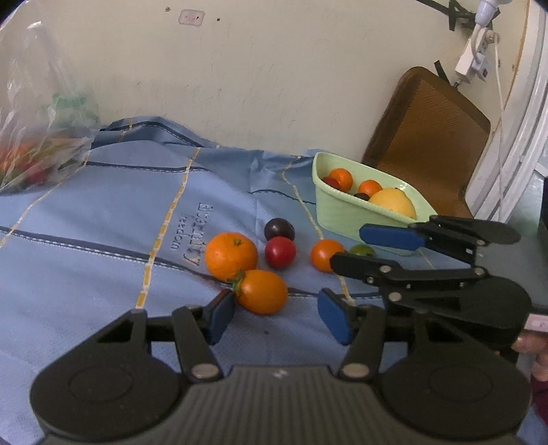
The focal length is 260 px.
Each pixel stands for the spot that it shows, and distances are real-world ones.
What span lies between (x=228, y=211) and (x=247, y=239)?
0.081 m

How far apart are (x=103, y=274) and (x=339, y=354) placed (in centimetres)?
17.0

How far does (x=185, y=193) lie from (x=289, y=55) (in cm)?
25.4

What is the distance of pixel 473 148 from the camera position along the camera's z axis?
467 millimetres

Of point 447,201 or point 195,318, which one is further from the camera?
point 447,201

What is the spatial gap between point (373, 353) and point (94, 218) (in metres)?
0.231

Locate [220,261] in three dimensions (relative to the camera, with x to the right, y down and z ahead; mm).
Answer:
(-39, 17, 164)

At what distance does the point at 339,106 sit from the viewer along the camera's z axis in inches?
14.92

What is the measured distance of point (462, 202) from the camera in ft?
1.808

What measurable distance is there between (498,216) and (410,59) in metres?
0.459

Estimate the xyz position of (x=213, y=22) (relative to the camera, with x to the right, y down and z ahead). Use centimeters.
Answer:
(-9.2, -29.5, 25.2)

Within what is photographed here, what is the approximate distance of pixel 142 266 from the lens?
0.161 meters

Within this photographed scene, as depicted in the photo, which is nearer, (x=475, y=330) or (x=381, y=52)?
(x=475, y=330)

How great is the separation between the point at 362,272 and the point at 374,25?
1.307 ft

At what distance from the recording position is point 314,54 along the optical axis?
31.4 cm

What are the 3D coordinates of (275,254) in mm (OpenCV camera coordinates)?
(-3, 15, 197)

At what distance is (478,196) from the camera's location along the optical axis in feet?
1.809

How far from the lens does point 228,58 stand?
11.63 inches

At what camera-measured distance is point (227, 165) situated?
0.347 m

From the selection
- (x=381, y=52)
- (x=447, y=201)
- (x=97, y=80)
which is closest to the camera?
(x=97, y=80)

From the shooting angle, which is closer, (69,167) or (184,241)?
(184,241)

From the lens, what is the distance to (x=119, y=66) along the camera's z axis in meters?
0.252

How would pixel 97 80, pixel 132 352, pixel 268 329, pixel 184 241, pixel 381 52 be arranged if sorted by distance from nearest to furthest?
1. pixel 132 352
2. pixel 268 329
3. pixel 184 241
4. pixel 97 80
5. pixel 381 52
